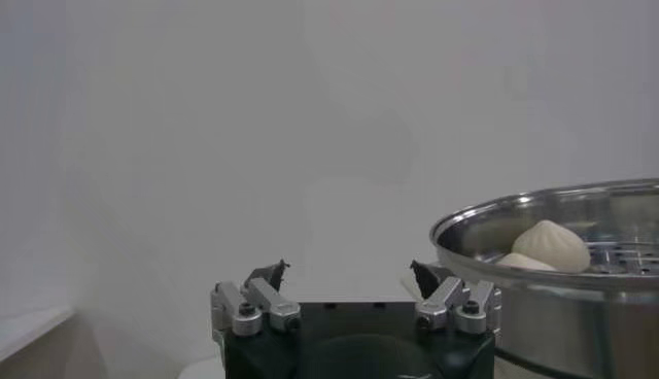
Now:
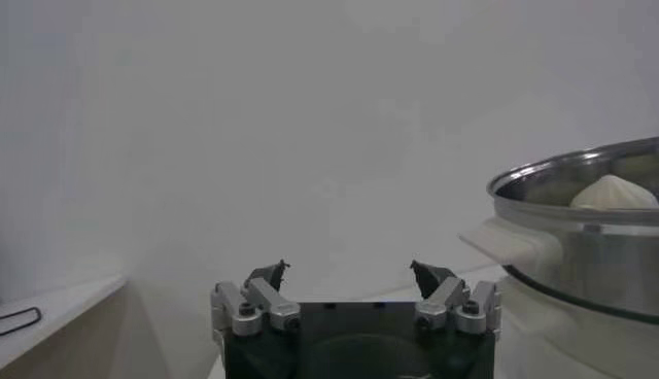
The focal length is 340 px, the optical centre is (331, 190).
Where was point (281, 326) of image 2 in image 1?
on the gripper
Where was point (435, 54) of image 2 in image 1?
[395, 91]
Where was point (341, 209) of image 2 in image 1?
[302, 239]
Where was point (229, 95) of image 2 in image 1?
[191, 124]
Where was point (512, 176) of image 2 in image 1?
[454, 219]
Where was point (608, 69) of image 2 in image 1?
[555, 111]
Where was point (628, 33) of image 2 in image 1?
[571, 80]
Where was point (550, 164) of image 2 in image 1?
[491, 206]
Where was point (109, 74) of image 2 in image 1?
[67, 99]
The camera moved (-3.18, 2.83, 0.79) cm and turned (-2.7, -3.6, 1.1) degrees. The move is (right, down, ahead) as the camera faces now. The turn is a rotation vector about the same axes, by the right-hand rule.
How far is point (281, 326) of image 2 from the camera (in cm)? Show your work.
Match in image 1: it moves with the camera, so can't triangulate
Depth ≈ 15.1 cm
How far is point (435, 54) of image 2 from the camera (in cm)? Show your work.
Match in image 1: (395, 91)
Lens distortion: small
Corrected for the turn = (395, 91) rotated by (2.7, 3.6, -1.1) degrees = (416, 70)
Parallax in x = 416 − 435 = -19 px
Pixels from centre = 416 − 331 = 85 px
Depth = (focal length × move right − pixels from centre × move ahead) / parallax = (340 × (-3.18) − 85 × 0.79) / (-19) = (-1081.2 − 67.15) / (-19) = -1148.35 / (-19) = 60.4 cm
